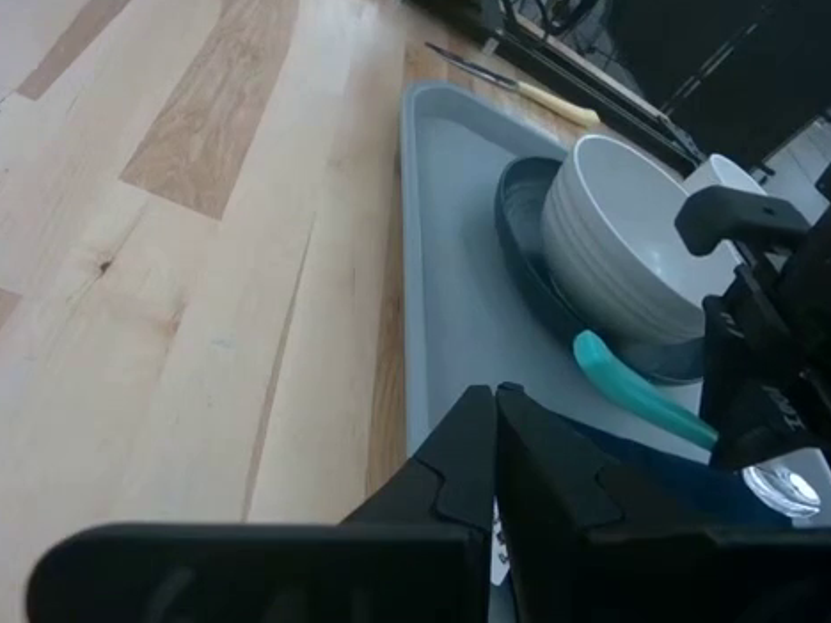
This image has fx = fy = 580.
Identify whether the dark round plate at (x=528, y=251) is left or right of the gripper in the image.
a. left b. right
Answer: b.
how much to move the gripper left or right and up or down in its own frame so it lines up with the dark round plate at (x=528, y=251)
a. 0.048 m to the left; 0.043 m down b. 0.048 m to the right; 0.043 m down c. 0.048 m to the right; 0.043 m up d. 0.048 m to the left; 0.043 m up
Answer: b.
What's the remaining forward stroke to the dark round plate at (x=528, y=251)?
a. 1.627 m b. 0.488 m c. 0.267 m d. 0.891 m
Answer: c.
